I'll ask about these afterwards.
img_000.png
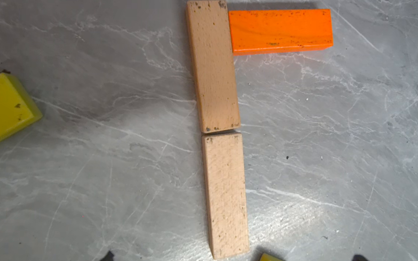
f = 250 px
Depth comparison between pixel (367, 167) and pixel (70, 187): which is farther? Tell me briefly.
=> Pixel (367, 167), by depth.
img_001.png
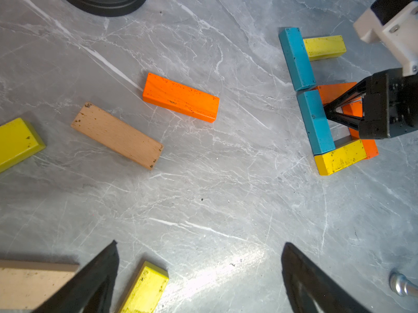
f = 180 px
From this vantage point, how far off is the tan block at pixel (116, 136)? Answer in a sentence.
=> I'd say 18 cm.
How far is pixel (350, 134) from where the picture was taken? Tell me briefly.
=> Approximately 30 cm.
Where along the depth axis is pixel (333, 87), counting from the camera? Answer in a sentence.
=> Its depth is about 29 cm.
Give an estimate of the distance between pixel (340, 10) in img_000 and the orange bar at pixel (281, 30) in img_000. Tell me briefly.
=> approx 7 cm
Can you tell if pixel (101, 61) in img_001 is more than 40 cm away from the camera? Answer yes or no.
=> no
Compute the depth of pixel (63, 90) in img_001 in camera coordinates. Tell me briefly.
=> 18 cm.
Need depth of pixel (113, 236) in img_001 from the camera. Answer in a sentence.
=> Its depth is about 18 cm.
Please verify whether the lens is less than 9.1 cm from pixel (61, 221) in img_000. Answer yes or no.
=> no
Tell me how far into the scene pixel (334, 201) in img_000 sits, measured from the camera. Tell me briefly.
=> Approximately 22 cm.
